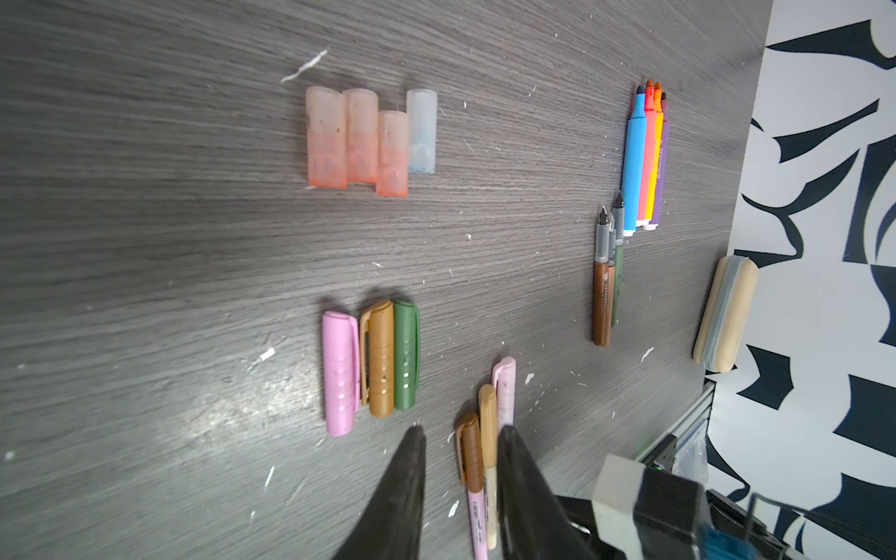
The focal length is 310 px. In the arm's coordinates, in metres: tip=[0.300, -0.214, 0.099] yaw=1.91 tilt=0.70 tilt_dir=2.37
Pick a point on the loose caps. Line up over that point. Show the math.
Loose caps: at (372, 360)
Spot straight below the gripper: (359, 353)
Error right in the image ≈ 0.007 m
Error up in the image ≈ -0.005 m
Image right, in the arm's axes = (cos(yaw), sin(yaw)) = (cos(1.91), sin(1.91)) = (-0.333, 0.943)
Image up, in the arm's axes = (-sin(yaw), cos(yaw)) = (-0.943, -0.333)
Move = error right * image right + error up * image up = 0.007 * (-0.333, 0.943) + (-0.005) * (-0.943, -0.333) = (0.002, 0.008) m
Target = tip + move = (0.300, -0.214) + (0.002, 0.008) = (0.302, -0.206) m
Distance to move = sqrt(0.002^2 + 0.008^2) = 0.008 m
Lined up before the move (within 0.02 m)? 0.008 < 0.02, so yes
